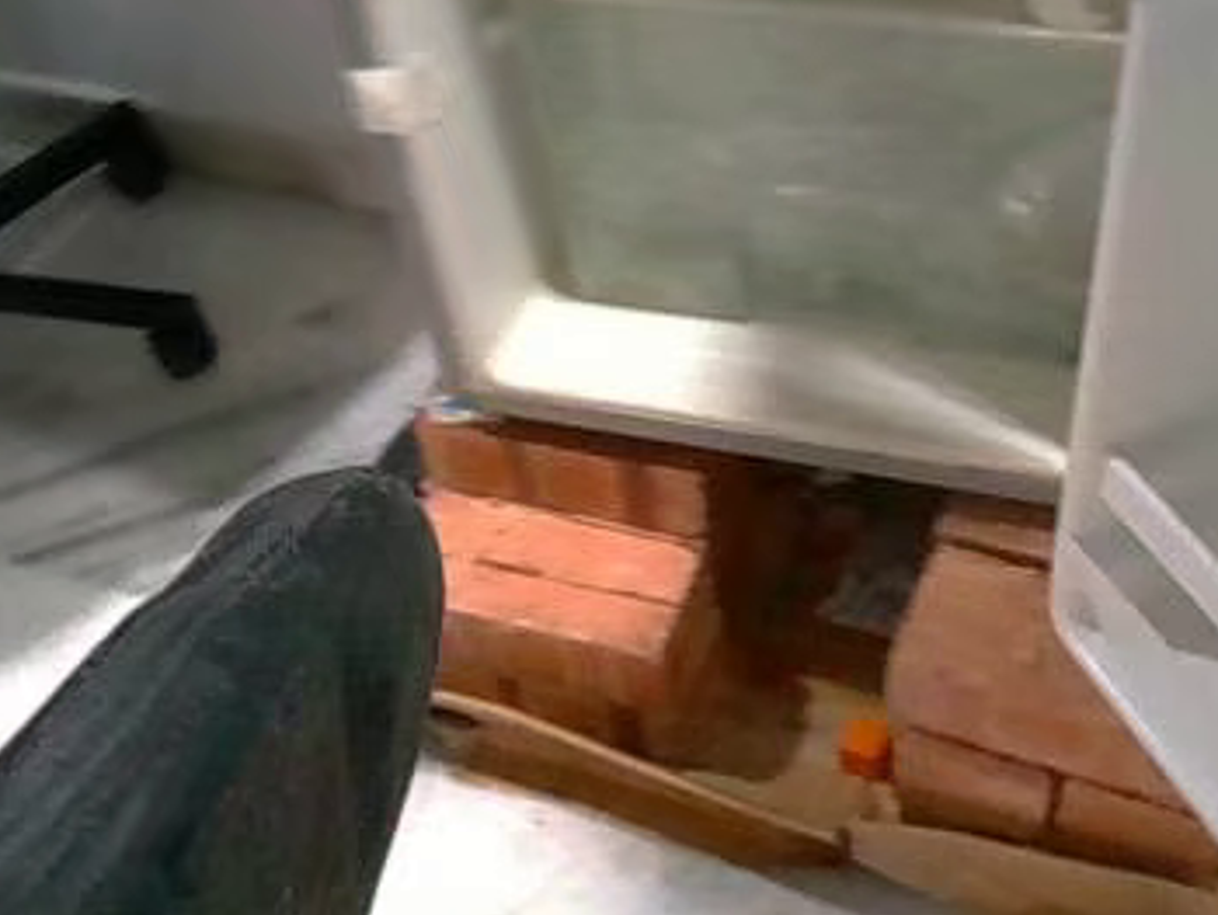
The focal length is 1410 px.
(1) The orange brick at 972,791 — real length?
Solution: Approx. 0.089 m.
